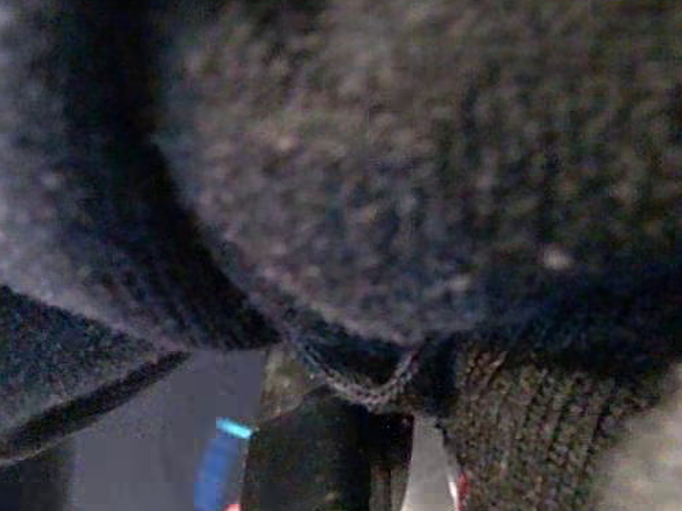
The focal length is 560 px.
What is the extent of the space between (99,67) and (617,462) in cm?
7.0

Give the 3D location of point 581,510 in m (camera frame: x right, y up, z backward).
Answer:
(0.028, -0.029, -0.065)

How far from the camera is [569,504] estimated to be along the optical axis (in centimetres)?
6.5

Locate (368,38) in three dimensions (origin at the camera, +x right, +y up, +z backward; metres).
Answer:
(0.002, 0.018, -0.045)

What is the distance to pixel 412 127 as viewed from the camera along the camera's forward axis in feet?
0.173

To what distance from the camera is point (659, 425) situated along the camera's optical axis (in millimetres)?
58

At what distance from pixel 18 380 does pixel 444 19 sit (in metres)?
0.068

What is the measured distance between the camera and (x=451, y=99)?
50 millimetres

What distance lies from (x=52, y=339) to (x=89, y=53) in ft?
0.121

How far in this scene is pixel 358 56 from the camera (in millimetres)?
51

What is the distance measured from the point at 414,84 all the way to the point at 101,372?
2.21 inches

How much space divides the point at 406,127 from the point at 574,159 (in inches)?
0.61

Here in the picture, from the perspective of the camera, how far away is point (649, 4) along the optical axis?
0.134 ft

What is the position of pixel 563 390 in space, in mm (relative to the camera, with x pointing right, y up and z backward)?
(25, -15, -63)

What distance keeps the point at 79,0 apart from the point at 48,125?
13 millimetres

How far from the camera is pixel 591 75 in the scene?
4.1cm

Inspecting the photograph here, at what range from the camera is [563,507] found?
0.214 feet

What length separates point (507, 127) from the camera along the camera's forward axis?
50 millimetres
